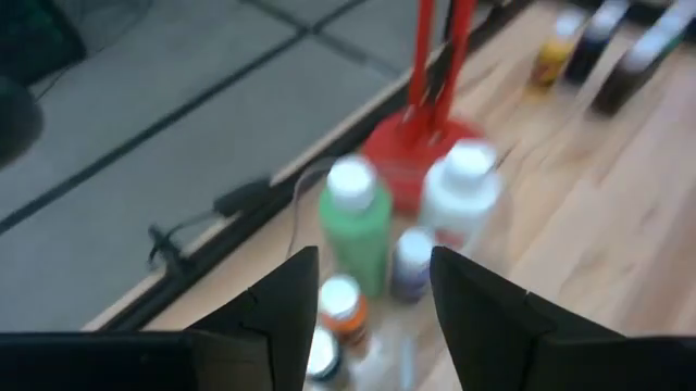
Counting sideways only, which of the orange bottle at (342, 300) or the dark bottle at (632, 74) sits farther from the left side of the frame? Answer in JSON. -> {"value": "the dark bottle"}
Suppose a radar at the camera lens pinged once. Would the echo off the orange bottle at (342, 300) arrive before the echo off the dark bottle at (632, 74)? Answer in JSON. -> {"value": "yes"}
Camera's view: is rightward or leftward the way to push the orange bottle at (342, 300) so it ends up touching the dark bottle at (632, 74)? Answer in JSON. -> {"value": "rightward"}
